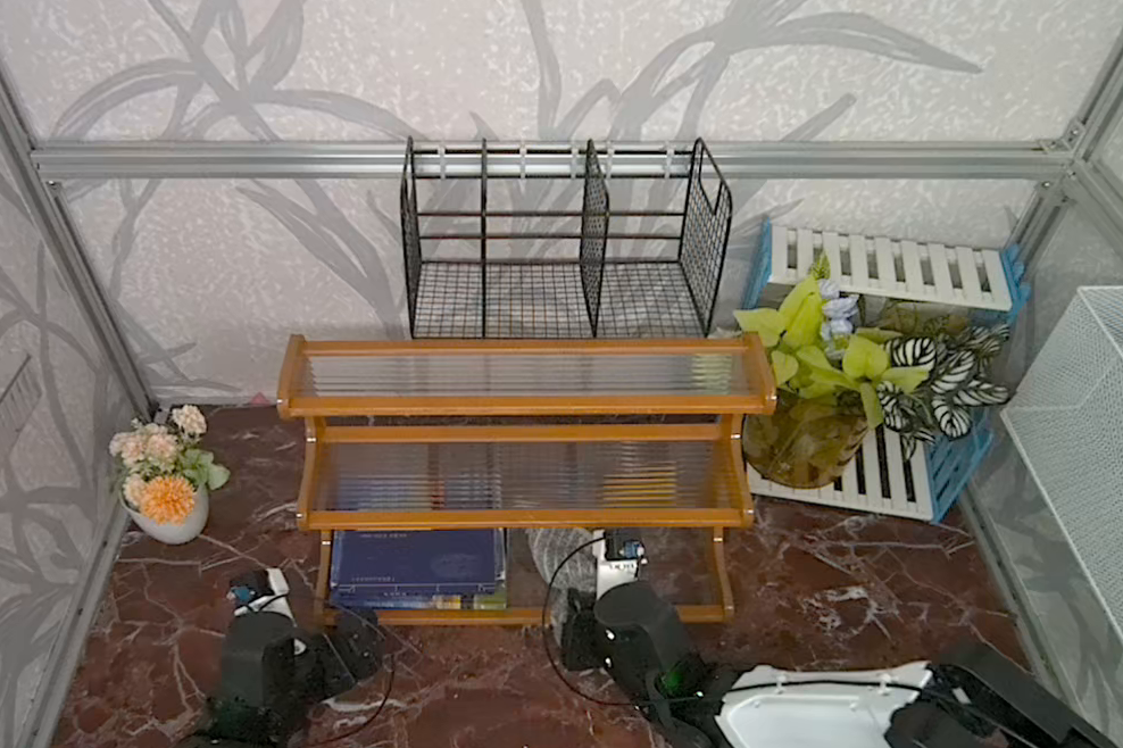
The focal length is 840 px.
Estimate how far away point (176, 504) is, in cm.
98.6
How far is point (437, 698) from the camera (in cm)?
94.3
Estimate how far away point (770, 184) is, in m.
1.020
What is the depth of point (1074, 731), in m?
0.495
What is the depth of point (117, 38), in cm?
87.4
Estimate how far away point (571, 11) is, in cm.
86.2
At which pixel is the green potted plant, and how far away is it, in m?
(830, 382), 0.928 m
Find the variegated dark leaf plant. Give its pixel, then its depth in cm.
(954, 352), 91.3 cm
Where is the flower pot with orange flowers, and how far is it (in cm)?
(166, 482), 99.3 cm
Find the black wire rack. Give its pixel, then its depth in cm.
(502, 239), 106.3 cm
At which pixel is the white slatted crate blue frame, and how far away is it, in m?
(889, 280), 0.987 m
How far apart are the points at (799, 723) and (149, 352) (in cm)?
100.2
